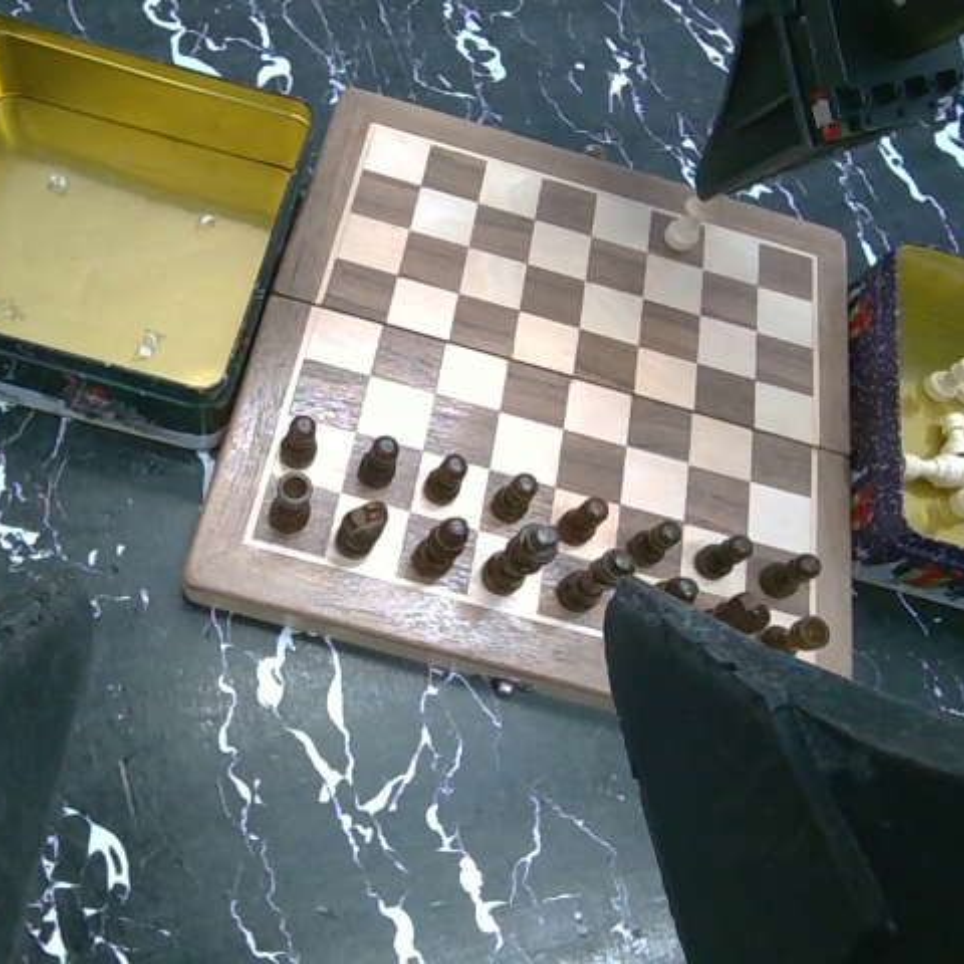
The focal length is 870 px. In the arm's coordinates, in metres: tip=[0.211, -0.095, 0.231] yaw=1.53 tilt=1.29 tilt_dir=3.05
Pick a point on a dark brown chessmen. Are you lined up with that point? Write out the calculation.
Dark brown chessmen: at (436, 551)
Spot straight below the gripper: (263, 750)
Error right in the picture ≈ 0.062 m
Error up in the picture ≈ 0.071 m
Picture right, in the arm's axes = (cos(yaw), sin(yaw)) = (cos(1.53), sin(1.53)) = (0.041, 0.999)
Picture up, in the arm's axes = (-sin(yaw), cos(yaw)) = (-0.999, 0.041)
Move = error right × picture right + error up × picture up = 0.062 × (0.041, 0.999) + 0.071 × (-0.999, 0.041) = (-0.068, 0.065) m
Target = tip + move = (0.211, -0.095) + (-0.068, 0.065) = (0.143, -0.030) m
Distance to move = √((-0.068)² + 0.065²) = 0.094 m
Lined up (within 0.02 m)? 0.094 ≥ 0.02, so no
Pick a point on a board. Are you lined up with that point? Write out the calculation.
Board: at (497, 330)
Spot straight below the gripper: (263, 750)
Error right in the picture ≈ 0.101 m
Error up in the picture ≈ 0.191 m
Picture right, in the arm's axes = (cos(yaw), sin(yaw)) = (cos(1.53), sin(1.53)) = (0.041, 0.999)
Picture up, in the arm's axes = (-sin(yaw), cos(yaw)) = (-0.999, 0.041)
Move = error right × picture right + error up × picture up = 0.101 × (0.041, 0.999) + 0.191 × (-0.999, 0.041) = (-0.187, 0.109) m
Target = tip + move = (0.211, -0.095) + (-0.187, 0.109) = (0.024, 0.014) m
Distance to move = √((-0.187)² + 0.109²) = 0.216 m
Lined up (within 0.02 m)? 0.216 ≥ 0.02, so no
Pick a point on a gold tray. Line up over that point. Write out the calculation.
Gold tray: at (71, 209)
Spot straight below the gripper: (263, 750)
Error right in the picture ≈ -0.107 m
Error up in the picture ≈ 0.256 m
Picture right, in the arm's axes = (cos(yaw), sin(yaw)) = (cos(1.53), sin(1.53)) = (0.041, 0.999)
Picture up, in the arm's axes = (-sin(yaw), cos(yaw)) = (-0.999, 0.041)
Move = error right × picture right + error up × picture up = -0.107 × (0.041, 0.999) + 0.256 × (-0.999, 0.041) = (-0.260, -0.096) m
Target = tip + move = (0.211, -0.095) + (-0.260, -0.096) = (-0.049, -0.191) m
Distance to move = √((-0.260)² + (-0.096)²) = 0.277 m
Lined up already (within 0.02 m)? 0.277 ≥ 0.02, so no
